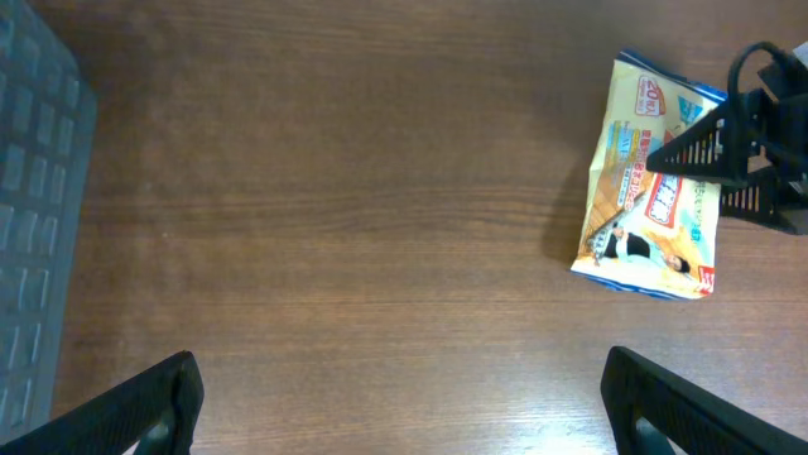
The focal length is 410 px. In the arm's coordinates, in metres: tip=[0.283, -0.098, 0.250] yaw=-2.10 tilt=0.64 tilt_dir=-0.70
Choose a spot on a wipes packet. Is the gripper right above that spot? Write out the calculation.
Wipes packet: pixel (647, 248)
Spot straight below the gripper: (364, 318)
Offset right in the picture ≈ 0.239 m
Offset up in the picture ≈ 0.062 m
Picture right, in the arm's axes = (cos(yaw), sin(yaw)) = (cos(-2.10), sin(-2.10)) = (-0.505, -0.863)
Picture up, in the arm's axes = (-sin(yaw), cos(yaw)) = (0.863, -0.505)
Move = offset right * picture right + offset up * picture up = 0.239 * (-0.505, -0.863) + 0.062 * (0.863, -0.505) = (-0.067, -0.238) m
Target = tip + move = (0.283, -0.098) + (-0.067, -0.238) = (0.216, -0.336) m
Length of the move = sqrt((-0.067)^2 + (-0.238)^2) = 0.247 m
Lined up (within 0.02 m)? 0.247 >= 0.02, so no
